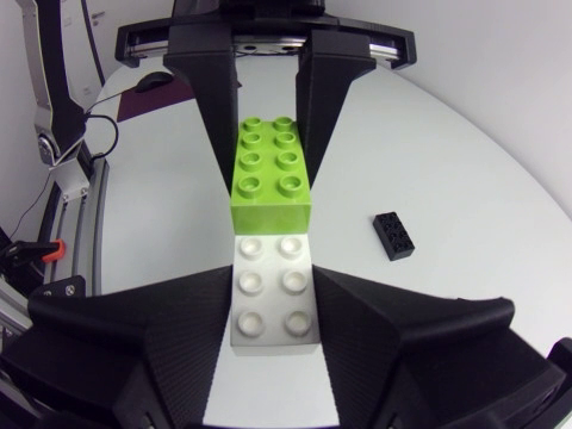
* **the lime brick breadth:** 3 centimeters
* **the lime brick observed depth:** 10 centimeters
